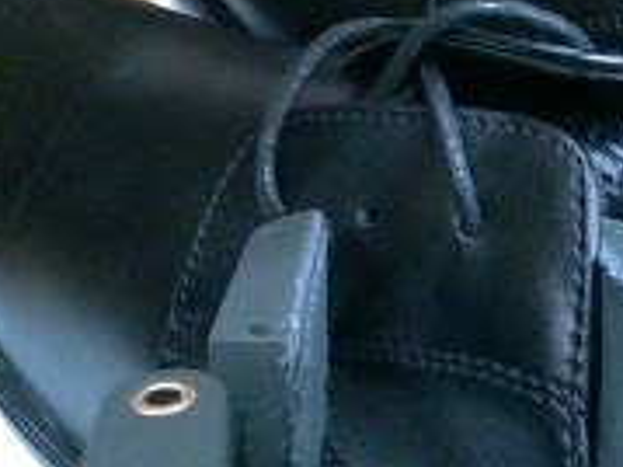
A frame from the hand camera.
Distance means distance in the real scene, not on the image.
Query: Please determine how far apart point x=144, y=325 and point x=85, y=137 are.
Result: 0.050m.
Query: I'd like to know which is nearer the camera: point x=422, y=186 or point x=144, y=325.
Result: Point x=422, y=186.
Query: what is distance of point x=495, y=33 to the camera
Result: 0.112m.
Query: Given point x=85, y=137 and point x=116, y=284, return the one closer to the camera.
Result: Point x=116, y=284.
Query: Report the depth value at point x=356, y=155.
Result: 0.104m.
